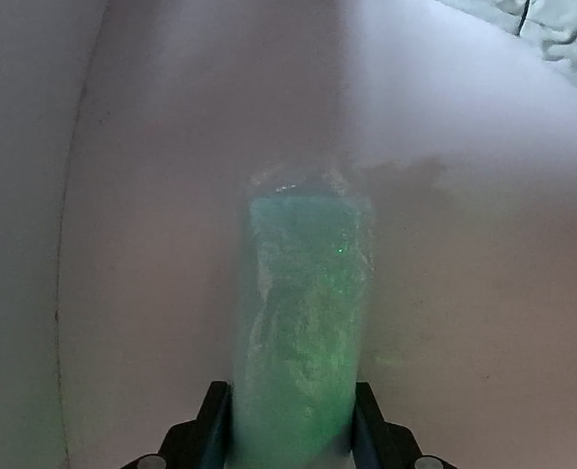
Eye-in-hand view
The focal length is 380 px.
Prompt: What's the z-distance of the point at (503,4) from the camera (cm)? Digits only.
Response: 12.4

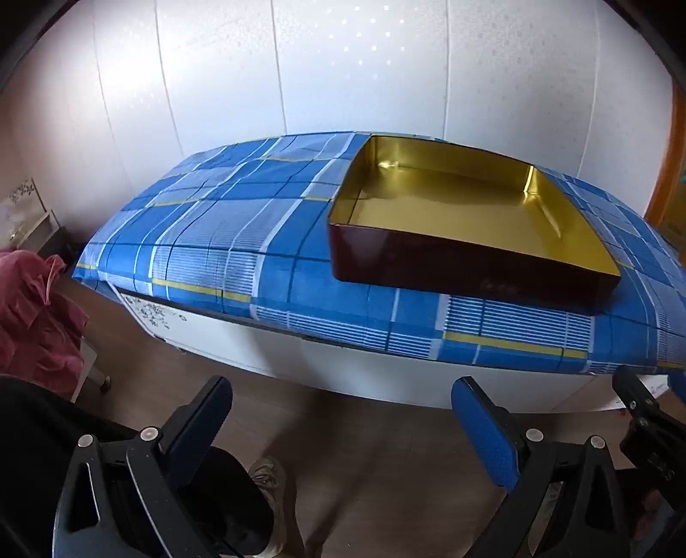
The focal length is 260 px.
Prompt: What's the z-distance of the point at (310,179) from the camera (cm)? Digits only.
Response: 36.3

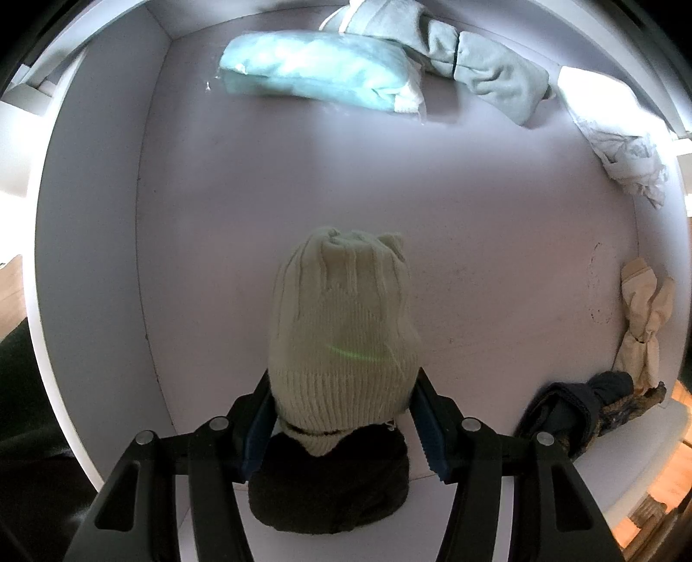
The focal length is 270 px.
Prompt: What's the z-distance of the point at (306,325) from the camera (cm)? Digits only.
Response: 9.5

